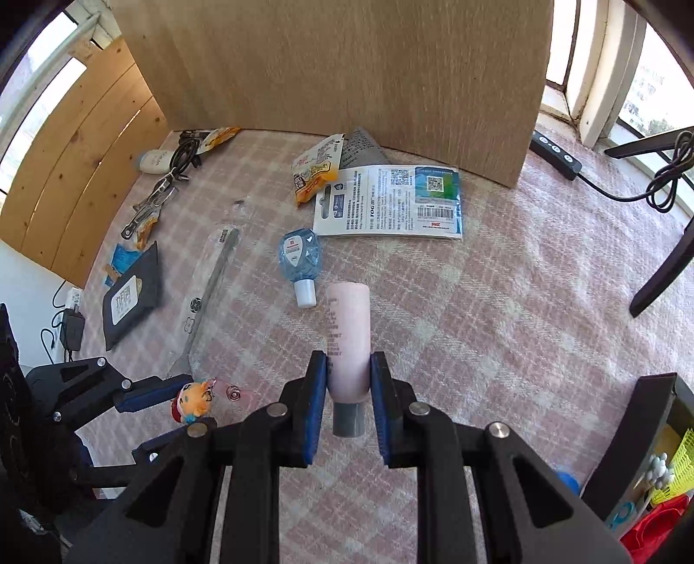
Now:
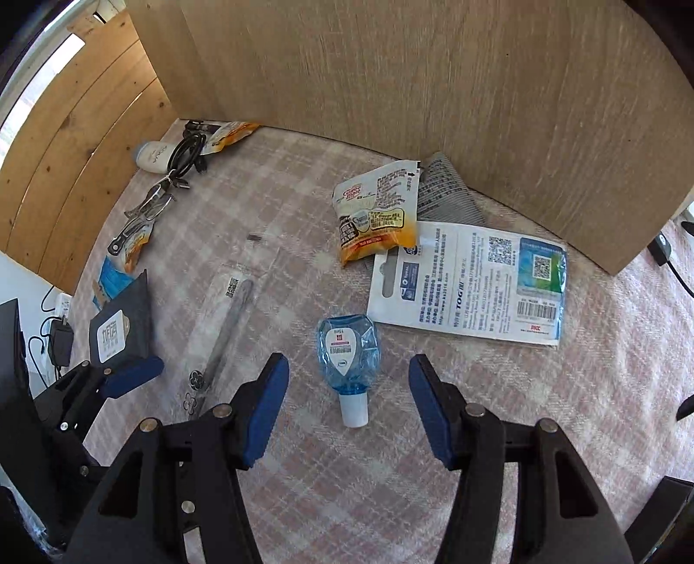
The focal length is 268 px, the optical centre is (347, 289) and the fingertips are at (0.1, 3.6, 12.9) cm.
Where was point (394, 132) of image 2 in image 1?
[330, 119]
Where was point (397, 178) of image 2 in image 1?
[329, 145]
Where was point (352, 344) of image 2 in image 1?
[300, 245]
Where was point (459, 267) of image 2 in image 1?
[370, 191]
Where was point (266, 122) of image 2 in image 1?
[244, 125]
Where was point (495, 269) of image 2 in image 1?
[397, 188]
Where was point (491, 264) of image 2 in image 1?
[393, 186]
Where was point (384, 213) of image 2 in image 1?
[318, 165]
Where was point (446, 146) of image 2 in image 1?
[362, 122]
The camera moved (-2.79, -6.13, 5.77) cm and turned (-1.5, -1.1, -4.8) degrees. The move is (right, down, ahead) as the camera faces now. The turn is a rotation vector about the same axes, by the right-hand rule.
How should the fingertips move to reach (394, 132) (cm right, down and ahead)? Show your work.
Same point in image 1: (330, 119)
Lens distortion: too large to triangulate
Estimated depth ≈ 14.2 cm
Right of the camera ≈ 2.9 cm
Down from the camera ≈ -9.6 cm
From the fingertips = (right, down, depth) - fingertips = (2.9, -9.6, 14.2) - (0.1, 3.6, 12.9) = (2.8, -13.2, 1.3) cm
Between the fingers? no
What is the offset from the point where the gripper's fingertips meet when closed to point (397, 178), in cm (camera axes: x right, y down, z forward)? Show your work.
Same point in image 1: (329, 145)
Lens distortion: too large to triangulate
Estimated depth ≈ 13.0 cm
Right of the camera ≈ 2.6 cm
Down from the camera ≈ -5.8 cm
From the fingertips = (right, down, depth) - fingertips = (2.6, -5.8, 13.0) - (0.1, 3.6, 12.9) = (2.5, -9.4, 0.1) cm
Between the fingers? no
